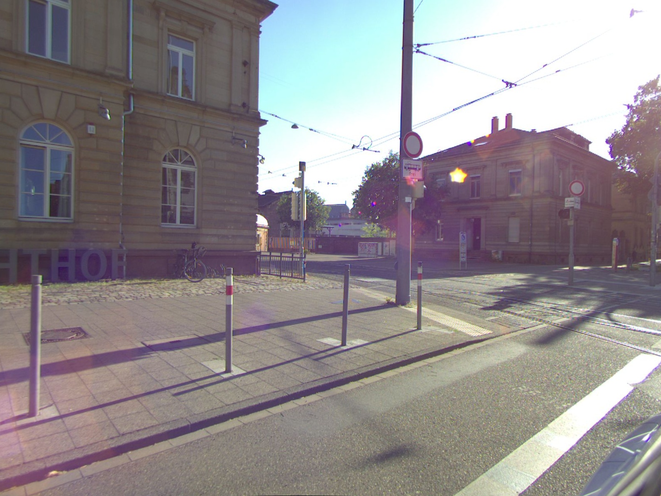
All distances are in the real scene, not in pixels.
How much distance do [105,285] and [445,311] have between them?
8.57 m

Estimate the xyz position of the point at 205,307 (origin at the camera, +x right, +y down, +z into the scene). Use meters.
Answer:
(-2.48, 1.13, 8.00)

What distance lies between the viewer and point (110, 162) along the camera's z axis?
39.2 feet

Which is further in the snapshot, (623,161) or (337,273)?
(623,161)

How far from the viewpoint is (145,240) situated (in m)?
13.2

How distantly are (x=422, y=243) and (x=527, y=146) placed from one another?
505 inches

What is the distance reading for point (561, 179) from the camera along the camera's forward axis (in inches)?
1389

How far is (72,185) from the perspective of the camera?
11509 mm

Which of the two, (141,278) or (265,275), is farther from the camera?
(265,275)

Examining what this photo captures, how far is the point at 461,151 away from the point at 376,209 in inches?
431

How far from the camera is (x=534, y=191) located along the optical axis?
3493cm

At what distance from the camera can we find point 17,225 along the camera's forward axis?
34.1 ft

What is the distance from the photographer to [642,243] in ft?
168

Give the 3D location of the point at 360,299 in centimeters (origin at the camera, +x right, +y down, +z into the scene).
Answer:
(70, 119, 990)

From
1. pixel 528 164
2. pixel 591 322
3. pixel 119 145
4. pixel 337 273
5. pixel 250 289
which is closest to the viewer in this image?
pixel 591 322

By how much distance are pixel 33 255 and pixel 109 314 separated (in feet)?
16.7

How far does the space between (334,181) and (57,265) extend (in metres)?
20.2

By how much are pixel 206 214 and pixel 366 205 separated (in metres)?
23.1

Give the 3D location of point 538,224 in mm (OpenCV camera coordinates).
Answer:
(16768, -1854, 34626)

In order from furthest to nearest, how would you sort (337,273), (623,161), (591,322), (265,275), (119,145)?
(623,161) → (337,273) → (265,275) → (119,145) → (591,322)

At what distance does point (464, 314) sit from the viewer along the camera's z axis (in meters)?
8.50

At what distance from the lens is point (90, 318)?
6.66 metres

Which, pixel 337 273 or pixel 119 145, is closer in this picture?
pixel 119 145
